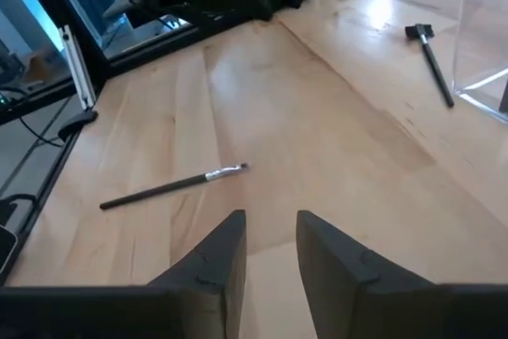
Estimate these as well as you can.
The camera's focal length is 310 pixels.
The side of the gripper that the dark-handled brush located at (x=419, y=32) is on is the right.
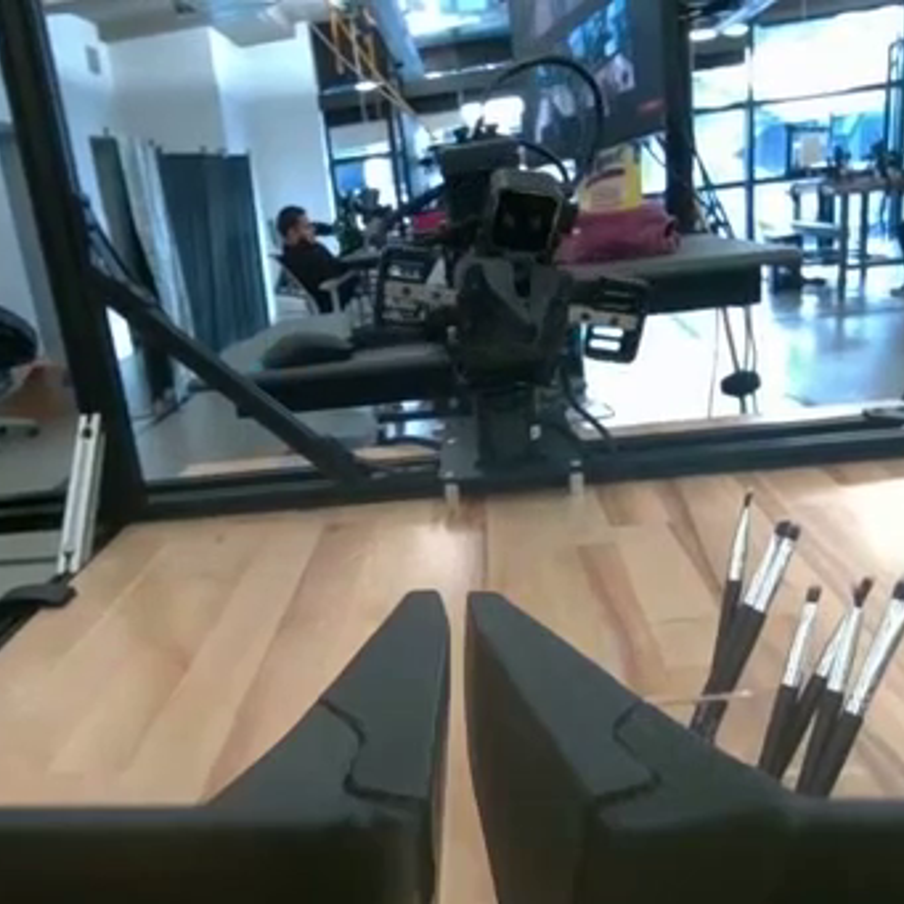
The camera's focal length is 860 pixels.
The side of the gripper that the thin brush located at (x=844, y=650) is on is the right.
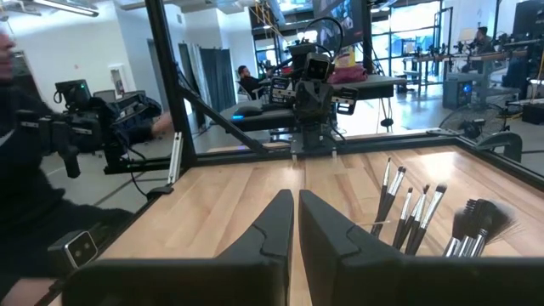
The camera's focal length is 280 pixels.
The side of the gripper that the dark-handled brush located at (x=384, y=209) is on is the right.
